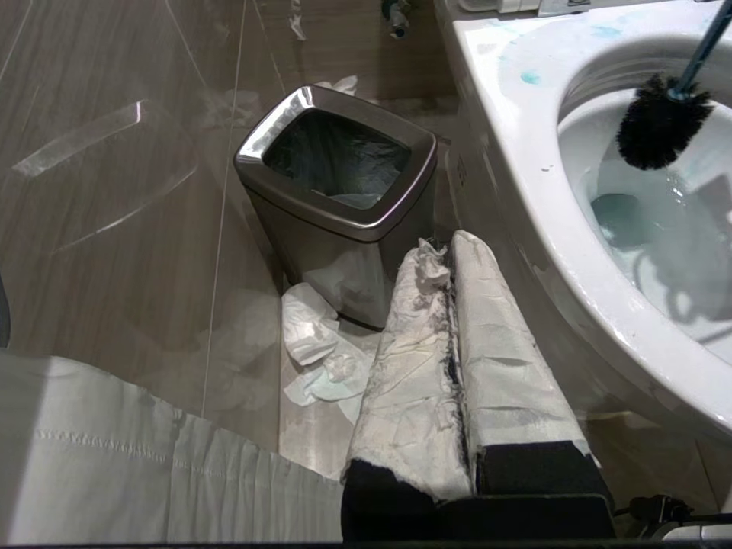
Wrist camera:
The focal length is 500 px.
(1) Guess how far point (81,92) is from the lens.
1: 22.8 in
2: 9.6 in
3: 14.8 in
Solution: 3
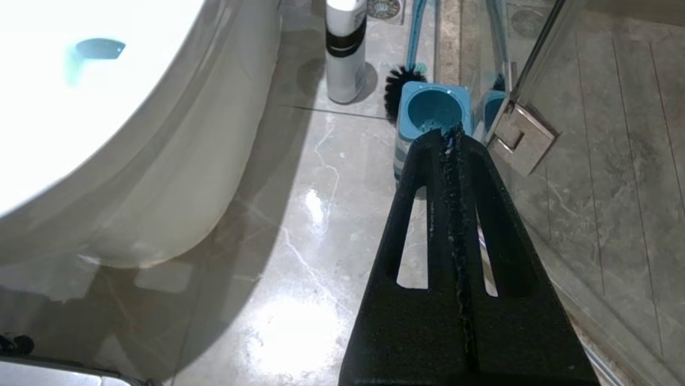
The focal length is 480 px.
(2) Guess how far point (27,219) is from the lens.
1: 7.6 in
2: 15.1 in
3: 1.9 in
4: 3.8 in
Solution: 2
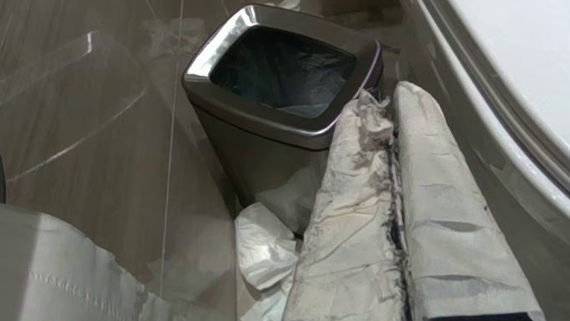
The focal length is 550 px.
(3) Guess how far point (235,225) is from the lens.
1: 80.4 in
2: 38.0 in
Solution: 2
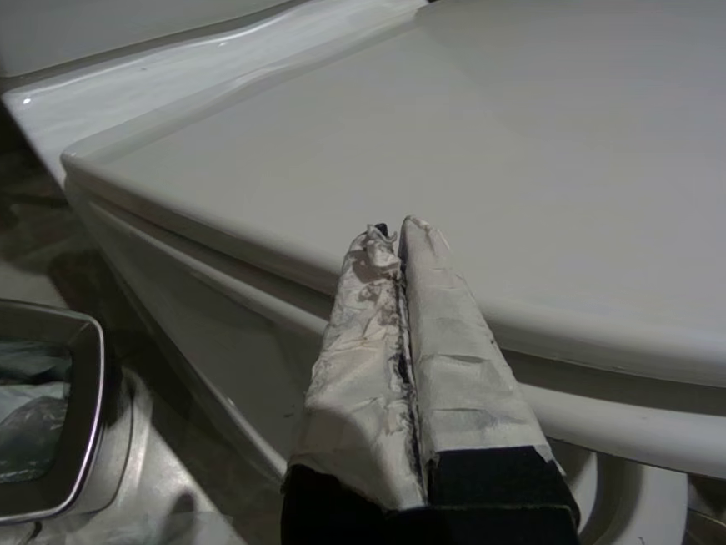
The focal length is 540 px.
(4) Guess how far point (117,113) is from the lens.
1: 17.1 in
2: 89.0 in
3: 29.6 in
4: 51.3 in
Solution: 1
